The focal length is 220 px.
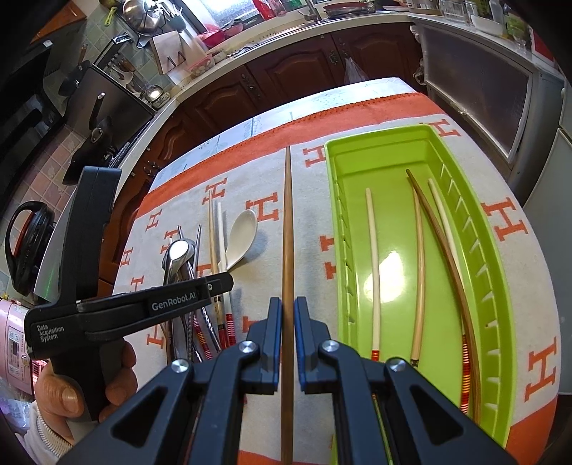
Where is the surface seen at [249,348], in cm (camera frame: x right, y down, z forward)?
(-1.4, 3.9, 7.6)

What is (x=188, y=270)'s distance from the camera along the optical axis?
0.834 ft

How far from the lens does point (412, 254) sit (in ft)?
0.535

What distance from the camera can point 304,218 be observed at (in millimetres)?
230

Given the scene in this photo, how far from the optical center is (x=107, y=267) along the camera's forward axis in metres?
0.418

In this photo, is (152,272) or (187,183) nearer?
(152,272)

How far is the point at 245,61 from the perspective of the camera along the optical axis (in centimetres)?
62.5

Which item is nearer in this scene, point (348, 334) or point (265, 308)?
point (348, 334)

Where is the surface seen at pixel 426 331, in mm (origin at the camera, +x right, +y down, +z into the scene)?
(106, 64, 131)

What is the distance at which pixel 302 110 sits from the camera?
1.165 feet

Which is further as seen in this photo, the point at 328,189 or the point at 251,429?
the point at 328,189

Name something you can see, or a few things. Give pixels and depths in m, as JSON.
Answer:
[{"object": "green tray", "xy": [422, 154], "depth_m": 0.188}]

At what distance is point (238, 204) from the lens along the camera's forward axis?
0.286 m

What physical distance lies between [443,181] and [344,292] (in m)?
0.148

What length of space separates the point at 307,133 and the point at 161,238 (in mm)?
302

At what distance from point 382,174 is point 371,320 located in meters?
0.151

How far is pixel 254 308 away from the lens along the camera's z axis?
20.5 centimetres

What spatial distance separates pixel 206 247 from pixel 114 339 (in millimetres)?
205
